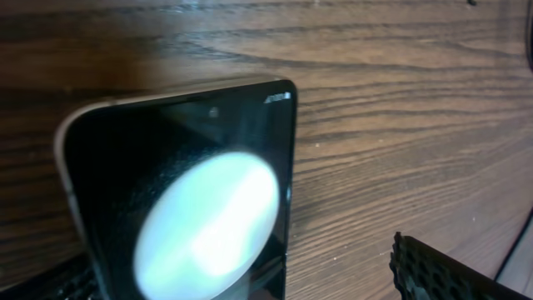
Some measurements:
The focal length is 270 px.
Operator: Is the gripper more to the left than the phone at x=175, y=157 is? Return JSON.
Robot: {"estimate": false}
